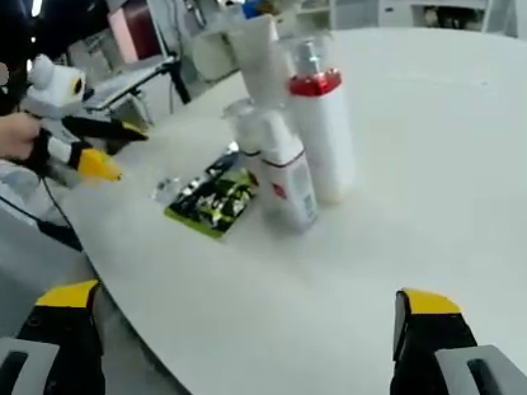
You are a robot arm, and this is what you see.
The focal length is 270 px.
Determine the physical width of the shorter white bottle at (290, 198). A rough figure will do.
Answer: About 0.04 metres.
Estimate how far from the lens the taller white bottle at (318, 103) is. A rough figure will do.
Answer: 0.20 metres from the camera.
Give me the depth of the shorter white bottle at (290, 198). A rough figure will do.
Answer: Somewhere near 0.22 metres.
